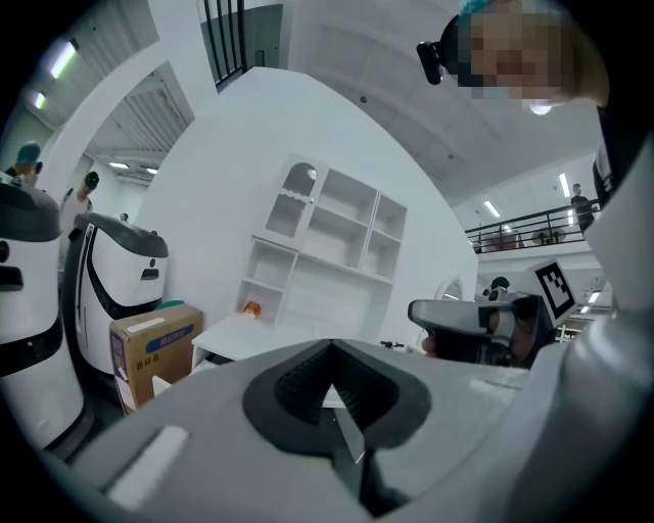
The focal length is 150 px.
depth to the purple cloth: No purple cloth in this image.
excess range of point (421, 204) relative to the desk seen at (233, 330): 32 inches.
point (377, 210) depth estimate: 49 inches.
